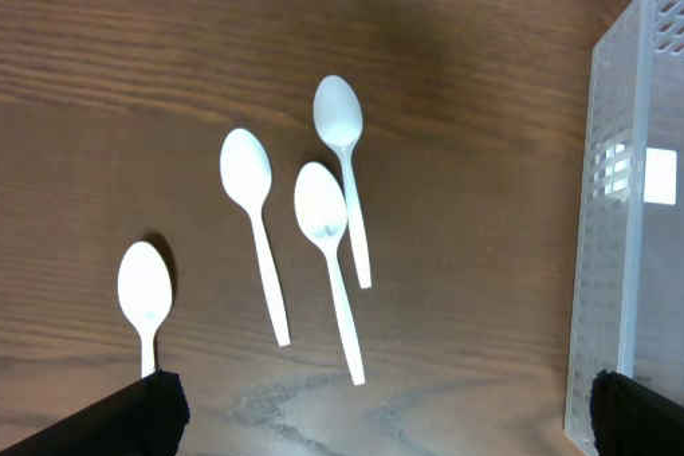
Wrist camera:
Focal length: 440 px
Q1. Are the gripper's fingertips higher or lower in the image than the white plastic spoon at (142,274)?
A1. lower

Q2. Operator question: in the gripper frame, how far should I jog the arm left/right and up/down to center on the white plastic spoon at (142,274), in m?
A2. 0.178 m to the left, then 0.090 m down

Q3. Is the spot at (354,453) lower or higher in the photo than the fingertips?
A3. lower

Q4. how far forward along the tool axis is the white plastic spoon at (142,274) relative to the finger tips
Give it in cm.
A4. roughly 20.7 cm

